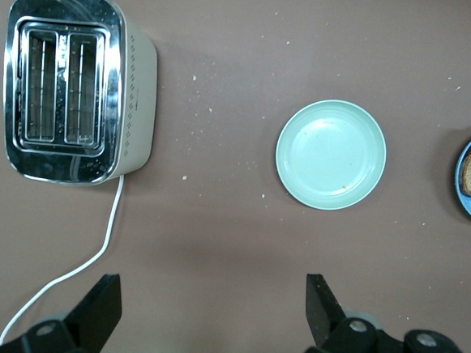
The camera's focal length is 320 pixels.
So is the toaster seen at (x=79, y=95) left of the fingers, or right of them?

left

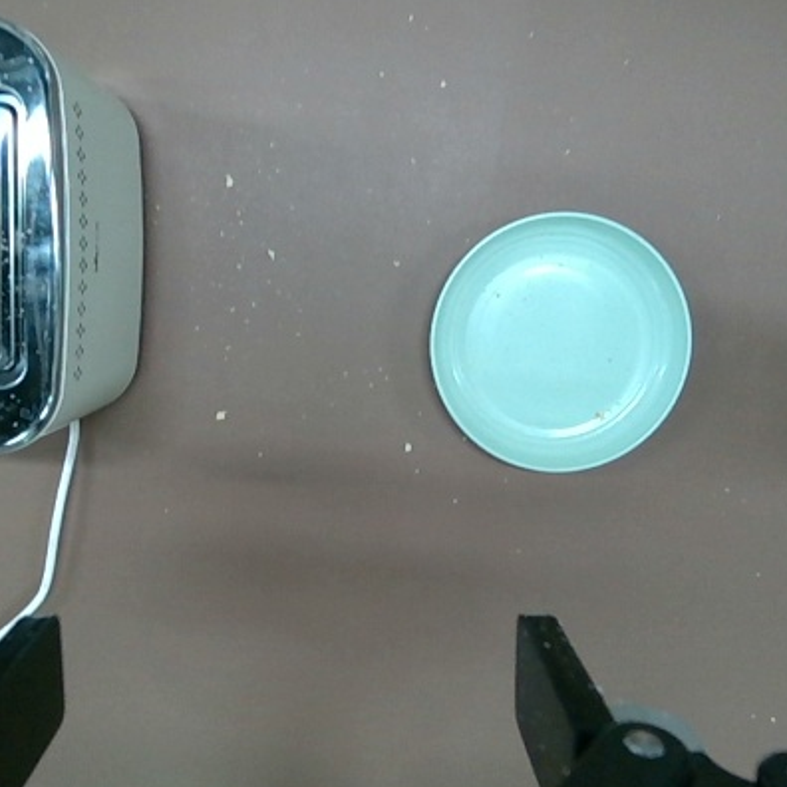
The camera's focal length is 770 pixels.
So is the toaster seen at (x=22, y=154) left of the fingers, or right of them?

left

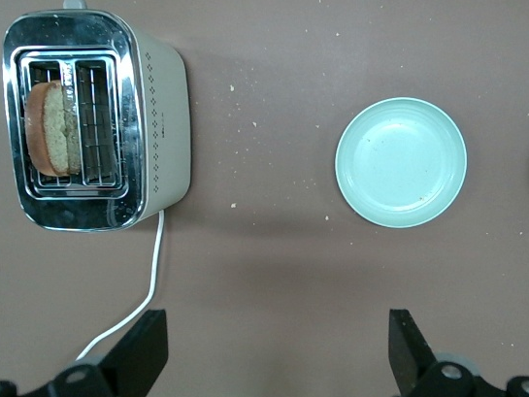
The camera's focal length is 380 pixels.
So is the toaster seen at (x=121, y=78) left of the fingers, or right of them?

left

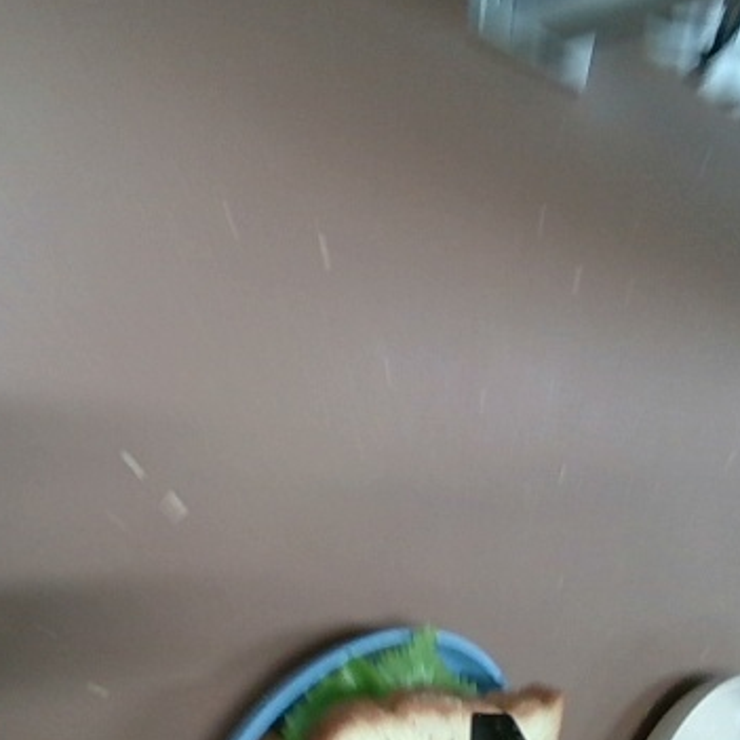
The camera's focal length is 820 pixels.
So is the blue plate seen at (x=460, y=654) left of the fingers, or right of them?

right

